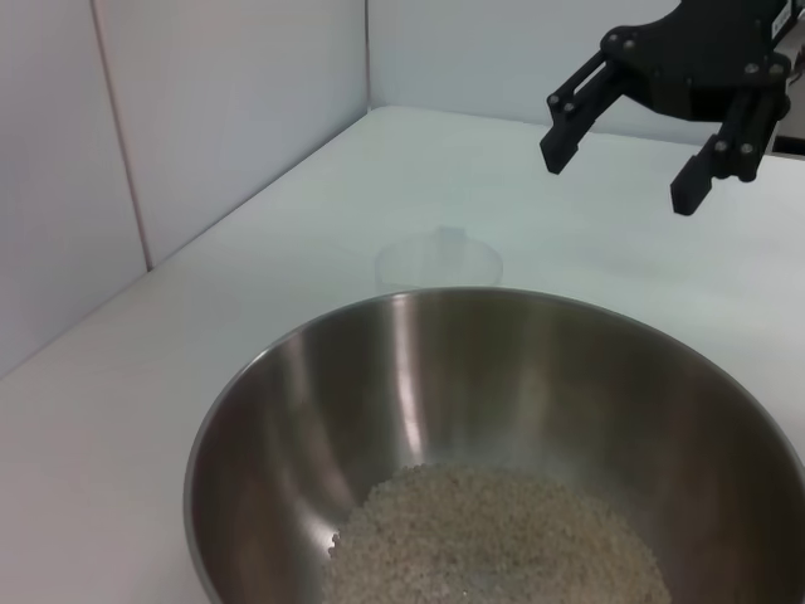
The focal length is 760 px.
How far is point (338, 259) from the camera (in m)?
0.573
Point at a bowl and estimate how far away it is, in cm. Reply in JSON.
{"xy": [415, 379], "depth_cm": 37.8}
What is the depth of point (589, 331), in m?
0.362
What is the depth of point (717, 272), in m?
0.550
